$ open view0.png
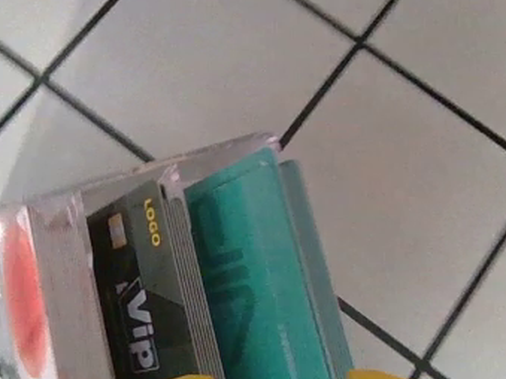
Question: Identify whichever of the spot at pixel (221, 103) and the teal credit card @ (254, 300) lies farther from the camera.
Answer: spot at pixel (221, 103)

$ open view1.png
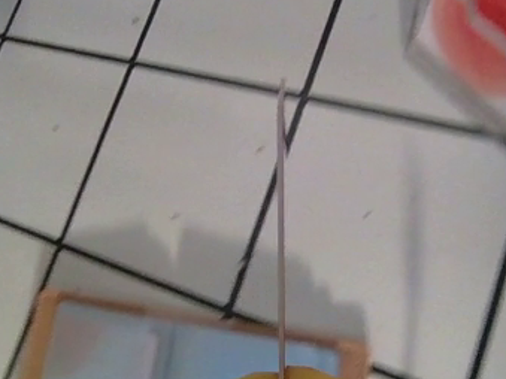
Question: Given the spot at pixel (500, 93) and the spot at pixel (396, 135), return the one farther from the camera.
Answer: spot at pixel (396, 135)

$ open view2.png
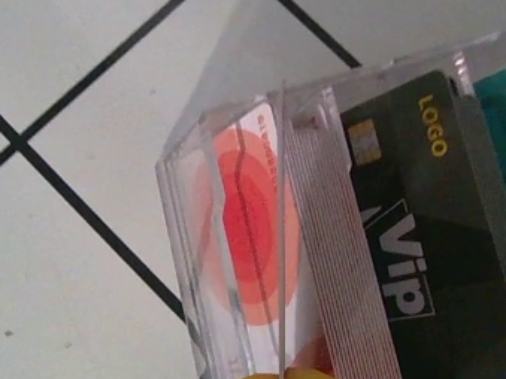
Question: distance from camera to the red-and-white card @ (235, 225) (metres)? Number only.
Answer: 0.147

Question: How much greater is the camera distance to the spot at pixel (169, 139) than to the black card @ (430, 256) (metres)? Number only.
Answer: 0.061

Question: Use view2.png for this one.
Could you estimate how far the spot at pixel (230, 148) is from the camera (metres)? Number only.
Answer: 0.149

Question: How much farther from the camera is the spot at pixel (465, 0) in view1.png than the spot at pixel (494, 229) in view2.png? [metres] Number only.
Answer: 0.072

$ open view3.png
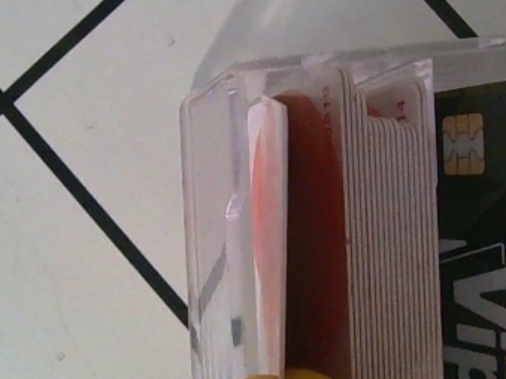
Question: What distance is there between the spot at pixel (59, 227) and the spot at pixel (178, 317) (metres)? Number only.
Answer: 0.039

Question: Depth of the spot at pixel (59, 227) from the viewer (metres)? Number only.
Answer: 0.155

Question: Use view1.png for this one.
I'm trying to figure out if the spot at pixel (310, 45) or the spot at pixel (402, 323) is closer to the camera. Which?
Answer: spot at pixel (402, 323)

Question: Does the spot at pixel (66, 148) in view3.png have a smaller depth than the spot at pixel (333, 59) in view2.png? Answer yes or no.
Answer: Yes.

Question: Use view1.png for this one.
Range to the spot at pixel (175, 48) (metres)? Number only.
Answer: 0.301

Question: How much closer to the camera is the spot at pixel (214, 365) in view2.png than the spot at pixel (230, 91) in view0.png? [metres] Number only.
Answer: 0.083

